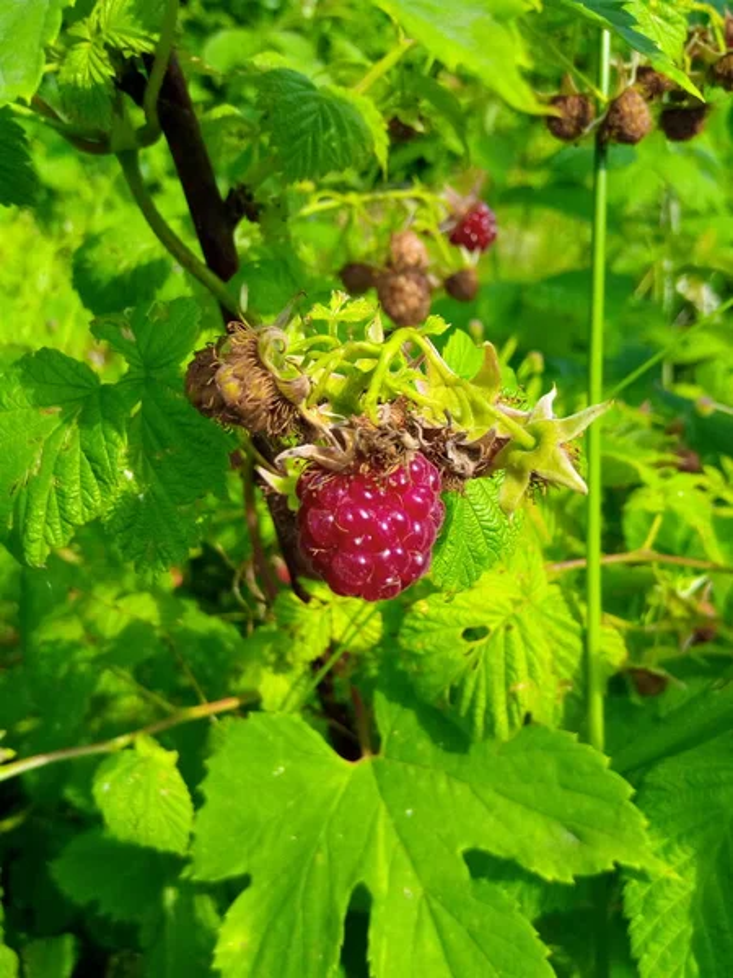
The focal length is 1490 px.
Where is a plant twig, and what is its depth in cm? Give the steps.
Location: (595, 432)
Endpoints: (595, 745), (605, 31)
Size in the image = sqrt((605 - 595)^2 + (745 - 31)^2) = 714 px
True size: about 11.4 cm
Depth = focal length * true size / size in the image = 1490 * 11.4 / 714 = 23.8 cm
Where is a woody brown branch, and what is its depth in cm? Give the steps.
Location: (209, 242)
Endpoints: (170, 61), (302, 594)
Size in the image = sqrt((302 - 170)^2 + (594 - 61)^2) = 549 px
True size: about 7.9 cm
Depth = focal length * true size / size in the image = 1490 * 7.9 / 549 = 21.4 cm
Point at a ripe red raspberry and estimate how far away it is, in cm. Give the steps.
Location: (370, 527)
Endpoints: (300, 545), (443, 506)
Size in the image = sqrt((443 - 300)^2 + (545 - 506)^2) = 148 px
True size: about 1.8 cm
Depth = focal length * true size / size in the image = 1490 * 1.8 / 148 = 18.1 cm
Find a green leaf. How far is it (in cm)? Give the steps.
Location: (399, 841)
Endpoints: (194, 858), (640, 822)
Size in the image = sqrt((640 - 194)^2 + (858 - 822)^2) = 447 px
True size: about 6.8 cm
Depth = focal length * true size / size in the image = 1490 * 6.8 / 447 = 22.7 cm
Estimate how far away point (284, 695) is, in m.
0.242
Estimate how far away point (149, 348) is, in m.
0.203
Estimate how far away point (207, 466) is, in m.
0.197
